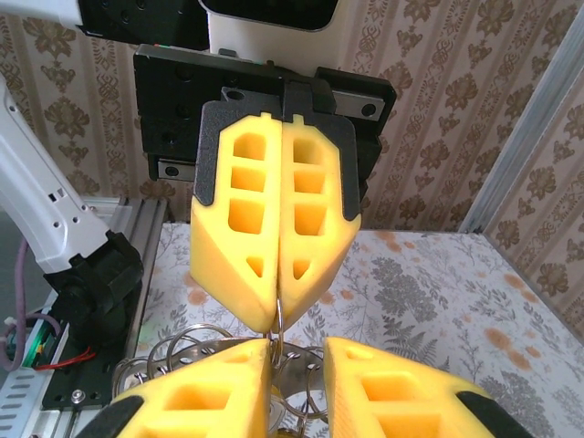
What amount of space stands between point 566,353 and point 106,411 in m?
0.72

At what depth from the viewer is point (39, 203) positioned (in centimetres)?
33.3

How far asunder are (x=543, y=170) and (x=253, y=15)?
0.80 m

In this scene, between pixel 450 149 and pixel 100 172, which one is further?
pixel 450 149

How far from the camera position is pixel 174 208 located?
29.11 inches

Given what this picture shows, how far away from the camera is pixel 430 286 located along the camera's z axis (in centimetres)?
64.8

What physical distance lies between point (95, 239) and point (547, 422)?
0.61 metres

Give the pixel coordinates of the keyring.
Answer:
(169,363)

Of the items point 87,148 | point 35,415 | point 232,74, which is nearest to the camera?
point 232,74

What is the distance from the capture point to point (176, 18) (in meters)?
0.18

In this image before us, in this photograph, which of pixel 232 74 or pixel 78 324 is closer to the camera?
pixel 232 74

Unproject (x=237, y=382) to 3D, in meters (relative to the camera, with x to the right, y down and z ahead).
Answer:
(-0.011, 0.032, 0.069)

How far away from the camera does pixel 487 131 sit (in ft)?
2.46

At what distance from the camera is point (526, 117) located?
729 millimetres

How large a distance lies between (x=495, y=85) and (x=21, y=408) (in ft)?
2.90

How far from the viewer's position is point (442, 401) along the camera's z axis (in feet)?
0.20

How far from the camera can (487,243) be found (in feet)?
2.62

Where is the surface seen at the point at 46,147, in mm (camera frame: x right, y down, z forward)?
(-439, -126, 624)
